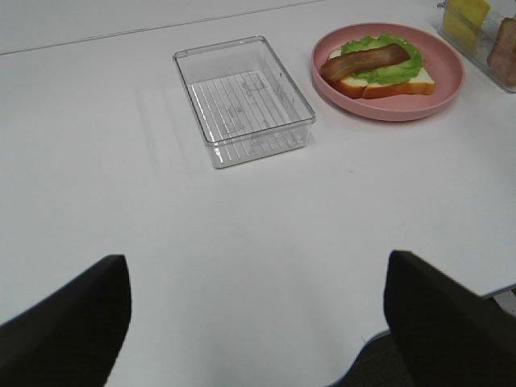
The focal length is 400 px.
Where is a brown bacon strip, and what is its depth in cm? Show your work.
Position in the image: (341, 66)
Edges: (320, 73), (403, 49)
Apparent size = sqrt((403 - 320)^2 + (73 - 49)^2) = 86 px
True size: about 12.5 cm
Depth = focal length * true size / apparent size = 400 * 12.5 / 86 = 58.1 cm
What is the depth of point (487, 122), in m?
0.526
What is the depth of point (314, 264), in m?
0.392
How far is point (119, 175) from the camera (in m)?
0.467
